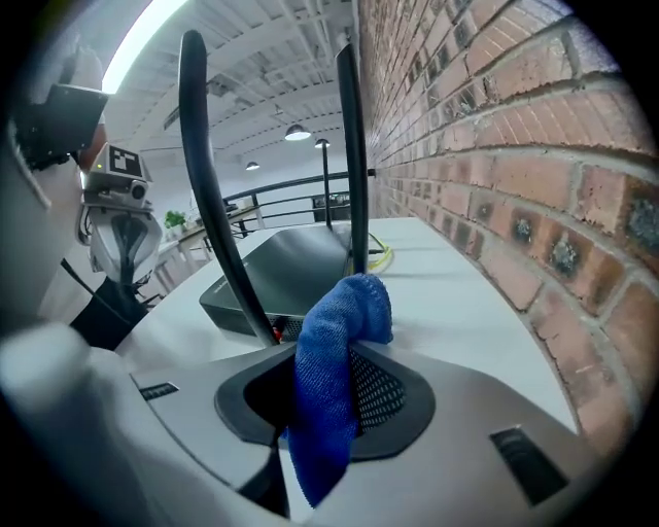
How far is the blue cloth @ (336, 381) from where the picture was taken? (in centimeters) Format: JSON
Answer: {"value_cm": 8}
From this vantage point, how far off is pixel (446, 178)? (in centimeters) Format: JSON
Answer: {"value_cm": 27}
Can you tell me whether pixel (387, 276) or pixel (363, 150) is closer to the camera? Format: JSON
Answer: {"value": "pixel (363, 150)"}
